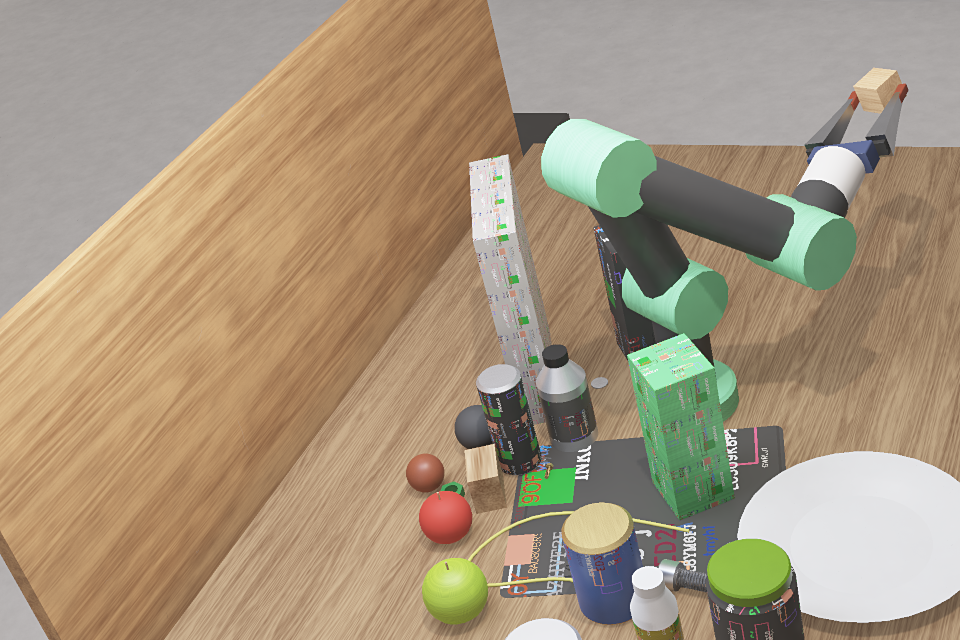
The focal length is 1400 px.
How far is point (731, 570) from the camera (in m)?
1.308
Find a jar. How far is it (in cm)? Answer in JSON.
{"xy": [753, 592], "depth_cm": 127.9}
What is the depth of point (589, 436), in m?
1.680
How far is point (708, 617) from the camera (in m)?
1.424
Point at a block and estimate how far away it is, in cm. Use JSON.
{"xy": [877, 89], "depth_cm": 167.4}
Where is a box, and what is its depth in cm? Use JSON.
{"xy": [682, 425], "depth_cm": 148.0}
